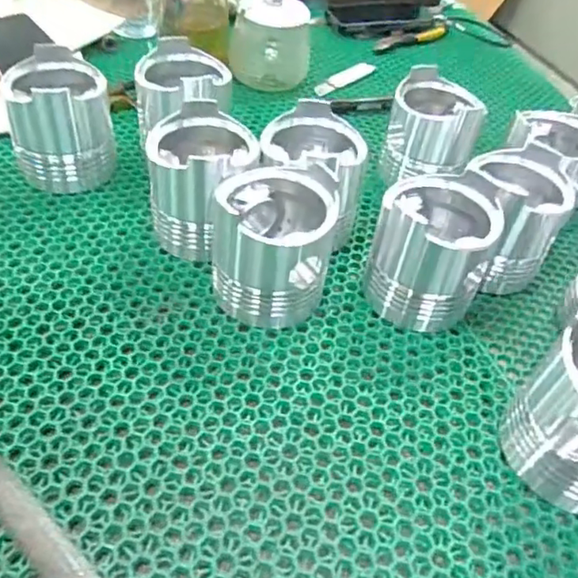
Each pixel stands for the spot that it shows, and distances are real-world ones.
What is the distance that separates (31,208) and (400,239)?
0.310 m

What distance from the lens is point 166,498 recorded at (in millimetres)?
328

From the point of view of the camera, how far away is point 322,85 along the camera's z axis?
697 mm

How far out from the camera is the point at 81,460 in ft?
1.114

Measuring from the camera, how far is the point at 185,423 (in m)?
0.362

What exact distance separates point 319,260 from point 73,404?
0.185 m

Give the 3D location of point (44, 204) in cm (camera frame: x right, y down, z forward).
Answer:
(-20.9, -7.2, 49.6)

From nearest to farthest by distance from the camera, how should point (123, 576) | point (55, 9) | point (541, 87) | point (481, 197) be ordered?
point (123, 576), point (481, 197), point (55, 9), point (541, 87)

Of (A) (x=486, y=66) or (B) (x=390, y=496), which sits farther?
(A) (x=486, y=66)

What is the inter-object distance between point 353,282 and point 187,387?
6.36 inches

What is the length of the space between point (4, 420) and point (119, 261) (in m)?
0.152

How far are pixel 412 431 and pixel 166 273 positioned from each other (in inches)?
8.58

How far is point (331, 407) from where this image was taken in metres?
0.382

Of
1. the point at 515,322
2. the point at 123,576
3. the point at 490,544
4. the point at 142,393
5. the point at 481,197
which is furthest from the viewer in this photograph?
the point at 515,322

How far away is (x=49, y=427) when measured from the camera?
353mm

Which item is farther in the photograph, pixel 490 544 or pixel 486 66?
pixel 486 66

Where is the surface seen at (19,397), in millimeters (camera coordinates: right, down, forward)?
(-169, 68, 364)

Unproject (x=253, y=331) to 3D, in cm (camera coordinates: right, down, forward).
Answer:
(-2.5, 3.1, 42.1)

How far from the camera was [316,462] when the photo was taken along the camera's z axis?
1.151ft

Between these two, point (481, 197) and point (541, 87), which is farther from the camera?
point (541, 87)

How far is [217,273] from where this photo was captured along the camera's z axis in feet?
1.396

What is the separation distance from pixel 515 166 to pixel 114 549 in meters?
0.404

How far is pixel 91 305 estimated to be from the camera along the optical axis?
0.424 metres
